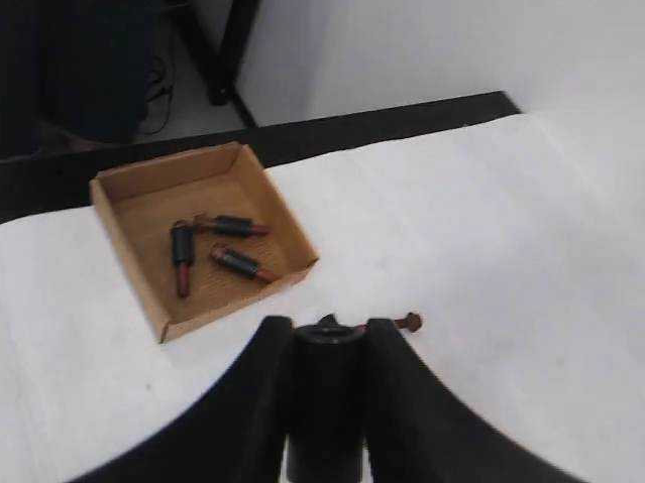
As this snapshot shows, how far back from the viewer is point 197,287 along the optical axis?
1.566 ft

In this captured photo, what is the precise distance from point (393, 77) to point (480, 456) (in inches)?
42.39

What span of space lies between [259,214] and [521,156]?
48.9 cm

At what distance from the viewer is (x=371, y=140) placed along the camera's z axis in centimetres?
69.7

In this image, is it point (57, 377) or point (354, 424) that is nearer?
point (354, 424)

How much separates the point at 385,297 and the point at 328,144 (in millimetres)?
229

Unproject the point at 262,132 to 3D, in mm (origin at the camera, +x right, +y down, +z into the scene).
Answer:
(-76, -139, 629)

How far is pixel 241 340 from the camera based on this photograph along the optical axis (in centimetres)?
46.6

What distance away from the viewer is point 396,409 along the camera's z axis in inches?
3.15

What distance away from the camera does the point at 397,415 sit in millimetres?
79

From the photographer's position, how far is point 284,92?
1.41 m

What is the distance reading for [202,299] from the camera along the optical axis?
47.2 cm

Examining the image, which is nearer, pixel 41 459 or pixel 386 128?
pixel 41 459

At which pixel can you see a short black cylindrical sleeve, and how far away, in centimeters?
[325,402], 10.4 centimeters

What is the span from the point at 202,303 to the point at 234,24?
119.3 cm

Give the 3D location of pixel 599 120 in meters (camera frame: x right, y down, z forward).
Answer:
(0.421, -0.185, 0.758)

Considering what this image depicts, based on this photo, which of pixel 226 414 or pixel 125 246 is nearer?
pixel 226 414

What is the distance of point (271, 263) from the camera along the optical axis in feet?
1.70
